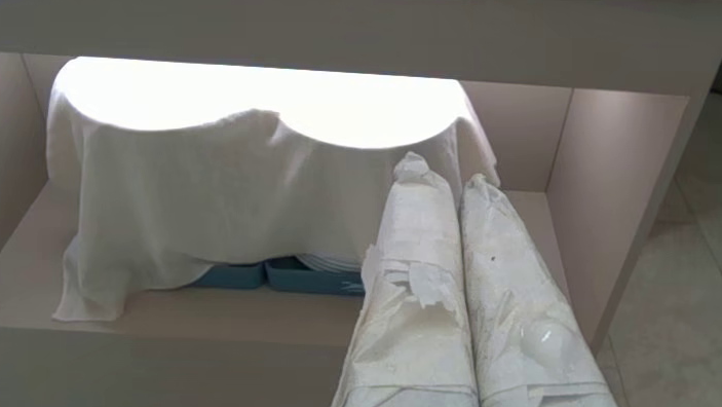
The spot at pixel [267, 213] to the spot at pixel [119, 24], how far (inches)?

From the spot at pixel [267, 213] to the spot at pixel [119, 24] it is 12.2 in.

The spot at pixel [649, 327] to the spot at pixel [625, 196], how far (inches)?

From the spot at pixel [649, 327] to the spot at pixel [625, 196] it is 30.7 in.

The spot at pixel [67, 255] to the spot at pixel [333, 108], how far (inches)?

From the spot at pixel [67, 255] to the spot at pixel [333, 108] it is 16.6 in.

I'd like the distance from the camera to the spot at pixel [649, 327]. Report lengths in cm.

Looking through the camera, the spot at pixel [649, 327] is about 140.0 cm away.

